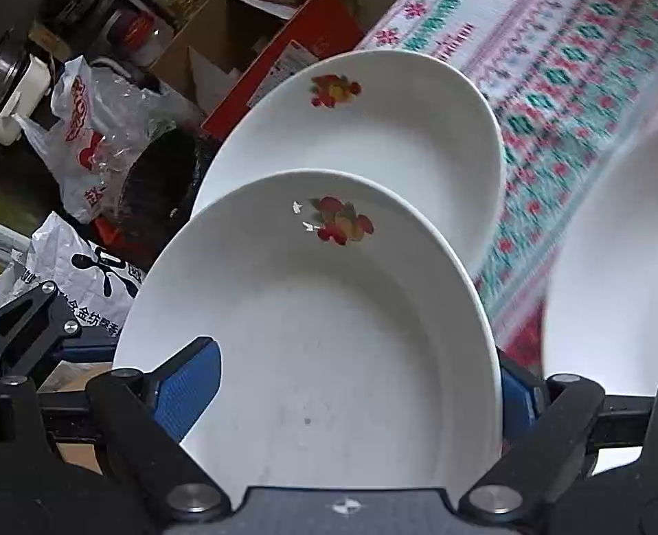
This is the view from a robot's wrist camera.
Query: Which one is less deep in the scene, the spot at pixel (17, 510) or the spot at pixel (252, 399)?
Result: The spot at pixel (17, 510).
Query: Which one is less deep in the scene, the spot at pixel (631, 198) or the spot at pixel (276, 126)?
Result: The spot at pixel (631, 198).
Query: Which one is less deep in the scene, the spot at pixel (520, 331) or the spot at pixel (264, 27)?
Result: The spot at pixel (520, 331).
